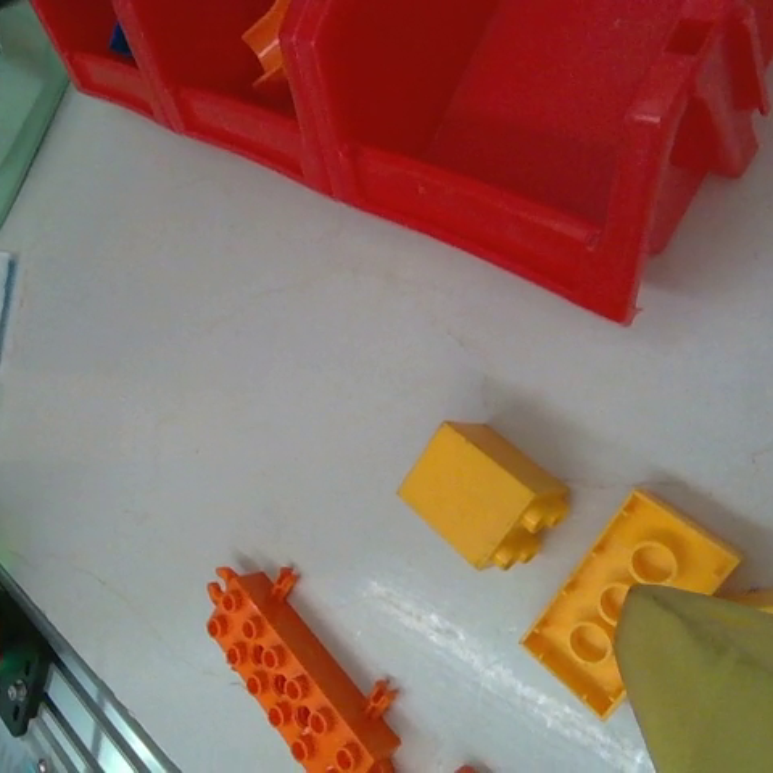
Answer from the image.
Input: I need the width of the yellow cube. Measure in meters. Roughly is fine. Format: JSON
Output: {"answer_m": 0.05}
Input: How far does the long orange brick @ (x=303, y=685) sit from the yellow cube @ (x=482, y=491), in meters? Roughly is fine. Format: JSON
Output: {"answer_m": 0.12}
Input: Between the long orange brick and the yellow cube, which is further from where the shot was taken? Format: JSON
Output: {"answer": "long orange brick"}
Input: How far does the yellow plate lie from the point of view of this shot, in meters? Roughly is fine. Format: JSON
Output: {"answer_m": 0.19}
